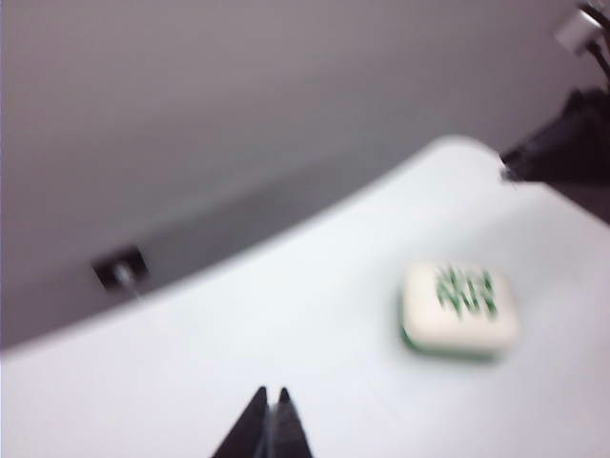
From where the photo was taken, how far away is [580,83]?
4.209ft

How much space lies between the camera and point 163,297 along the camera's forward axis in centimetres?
46.4

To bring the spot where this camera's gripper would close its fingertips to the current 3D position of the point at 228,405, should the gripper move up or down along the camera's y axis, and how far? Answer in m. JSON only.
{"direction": "down", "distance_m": 0.118}

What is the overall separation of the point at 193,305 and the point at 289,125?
0.48 metres

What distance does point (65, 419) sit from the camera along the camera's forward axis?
374 mm

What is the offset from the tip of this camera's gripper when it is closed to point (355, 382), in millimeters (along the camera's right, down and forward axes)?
(48, 104, 309)

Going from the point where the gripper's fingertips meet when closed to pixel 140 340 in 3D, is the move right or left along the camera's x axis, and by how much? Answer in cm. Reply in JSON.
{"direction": "left", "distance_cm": 16.1}

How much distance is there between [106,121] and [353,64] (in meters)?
0.45

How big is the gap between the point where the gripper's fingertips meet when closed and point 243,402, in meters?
0.32

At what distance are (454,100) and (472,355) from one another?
79.2 centimetres

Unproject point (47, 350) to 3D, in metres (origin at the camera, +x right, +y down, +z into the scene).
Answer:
(-0.255, 0.116, 0.417)

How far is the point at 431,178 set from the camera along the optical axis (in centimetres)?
60.3

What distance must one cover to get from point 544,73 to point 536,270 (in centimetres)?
90.5

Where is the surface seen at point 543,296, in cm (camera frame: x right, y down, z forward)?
(25.0, 7.2, 47.2)

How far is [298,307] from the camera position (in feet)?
1.51

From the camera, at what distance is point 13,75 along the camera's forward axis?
52.4cm

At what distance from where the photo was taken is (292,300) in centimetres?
46.6

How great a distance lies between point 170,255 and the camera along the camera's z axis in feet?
2.95

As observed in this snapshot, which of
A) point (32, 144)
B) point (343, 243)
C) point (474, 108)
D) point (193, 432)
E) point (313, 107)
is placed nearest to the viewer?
point (193, 432)

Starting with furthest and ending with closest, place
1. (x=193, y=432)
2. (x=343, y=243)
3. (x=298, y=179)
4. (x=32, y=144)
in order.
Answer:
(x=298, y=179)
(x=32, y=144)
(x=343, y=243)
(x=193, y=432)

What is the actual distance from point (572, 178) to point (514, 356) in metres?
0.19

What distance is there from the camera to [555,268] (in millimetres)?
499

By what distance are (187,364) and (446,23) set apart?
80.5 cm

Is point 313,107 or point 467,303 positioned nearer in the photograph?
point 467,303

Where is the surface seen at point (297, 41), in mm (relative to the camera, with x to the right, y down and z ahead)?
(-25, -312, 718)

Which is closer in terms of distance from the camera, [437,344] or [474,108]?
[437,344]

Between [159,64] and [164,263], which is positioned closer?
[159,64]
